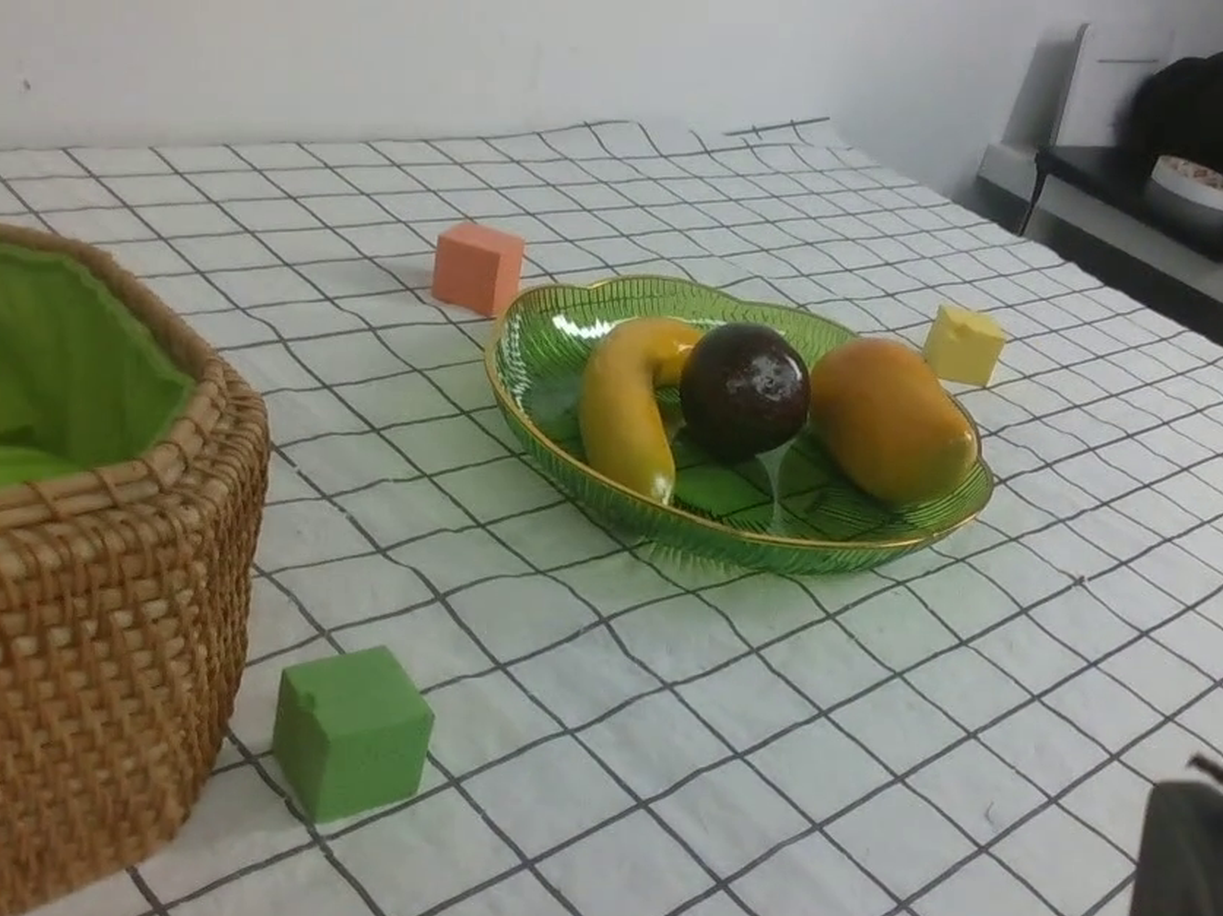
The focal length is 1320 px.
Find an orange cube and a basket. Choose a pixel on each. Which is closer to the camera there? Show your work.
Orange cube: pixel (478, 250), depth ≈ 73.0 cm
Basket: pixel (10, 623), depth ≈ 29.9 cm
Comparison: 29.9 < 73.0
Closer to the camera: basket
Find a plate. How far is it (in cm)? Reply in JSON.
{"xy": [797, 498], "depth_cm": 64.0}
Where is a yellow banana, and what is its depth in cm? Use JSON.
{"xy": [640, 355], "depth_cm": 64.7}
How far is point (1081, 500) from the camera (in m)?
0.776
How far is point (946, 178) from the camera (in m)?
1.343
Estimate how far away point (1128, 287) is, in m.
1.238
